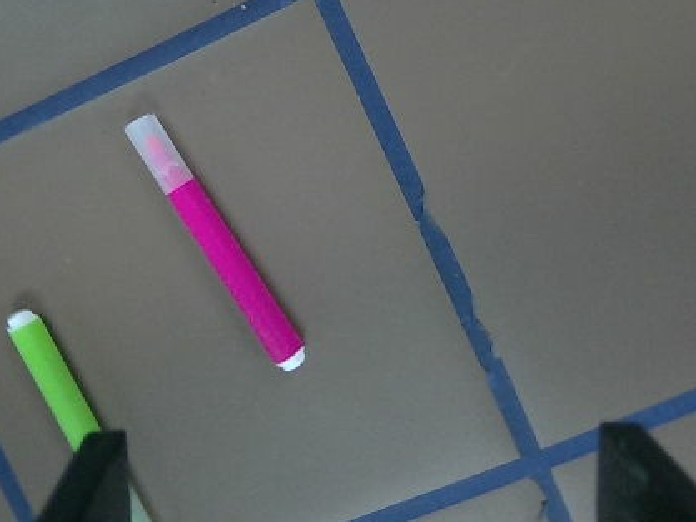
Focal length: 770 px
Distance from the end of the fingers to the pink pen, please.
roughly 7.9 inches

